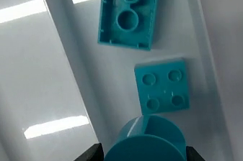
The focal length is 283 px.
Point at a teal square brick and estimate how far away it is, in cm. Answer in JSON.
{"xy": [162, 86], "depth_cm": 17.8}
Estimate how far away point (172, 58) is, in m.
0.19
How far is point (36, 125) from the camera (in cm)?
20.6
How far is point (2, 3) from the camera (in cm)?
17.9
